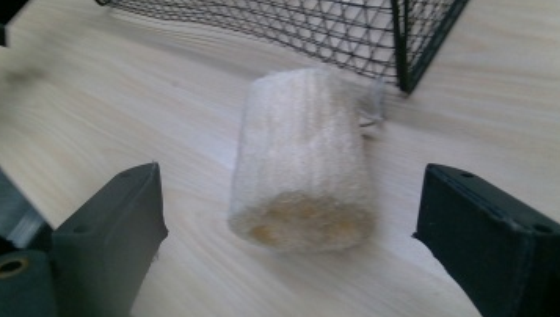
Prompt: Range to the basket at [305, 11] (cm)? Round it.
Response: 27 centimetres

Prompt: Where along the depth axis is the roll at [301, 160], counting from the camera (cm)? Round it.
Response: 14 centimetres

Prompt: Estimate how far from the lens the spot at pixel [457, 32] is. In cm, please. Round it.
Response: 21 centimetres

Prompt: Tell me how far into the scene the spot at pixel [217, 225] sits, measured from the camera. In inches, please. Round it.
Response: 8 inches

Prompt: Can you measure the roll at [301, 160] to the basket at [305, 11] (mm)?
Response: 174 millimetres

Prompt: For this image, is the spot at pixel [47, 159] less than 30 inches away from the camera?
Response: yes

